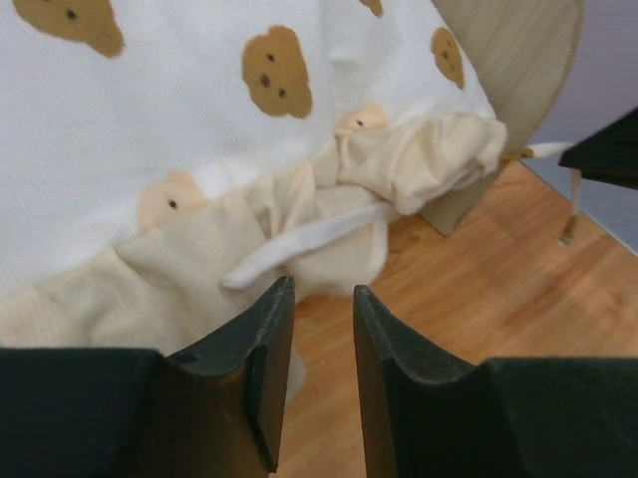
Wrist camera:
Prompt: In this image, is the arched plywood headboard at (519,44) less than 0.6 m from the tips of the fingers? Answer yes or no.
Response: yes

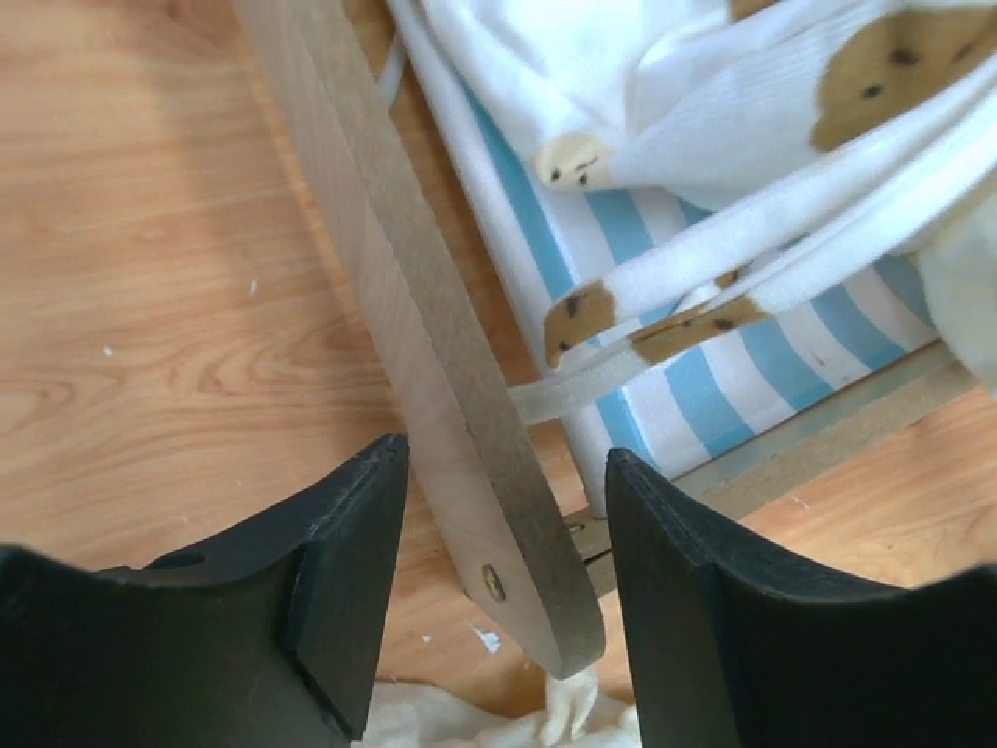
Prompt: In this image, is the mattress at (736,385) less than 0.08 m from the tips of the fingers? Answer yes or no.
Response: no

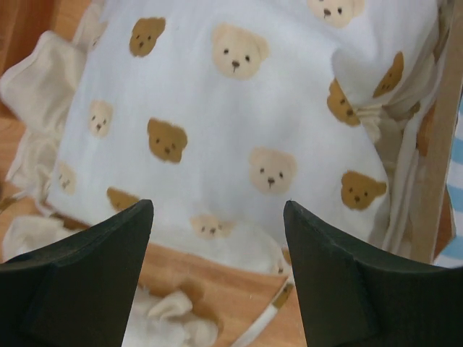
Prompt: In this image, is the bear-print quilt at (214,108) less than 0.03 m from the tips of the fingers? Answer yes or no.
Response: no

